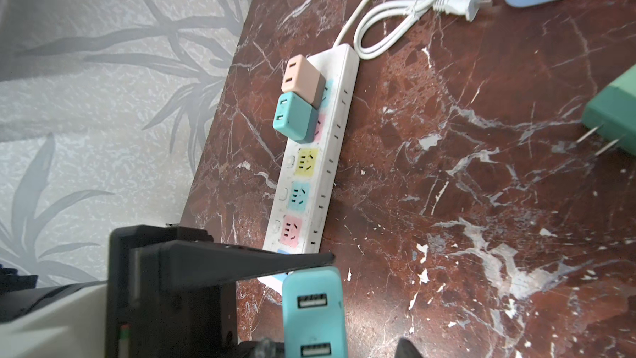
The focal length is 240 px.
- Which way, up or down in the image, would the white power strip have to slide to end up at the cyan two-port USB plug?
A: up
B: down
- B
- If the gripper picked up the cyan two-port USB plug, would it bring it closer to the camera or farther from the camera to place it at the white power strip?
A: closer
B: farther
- B
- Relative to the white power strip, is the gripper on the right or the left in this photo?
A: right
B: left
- A
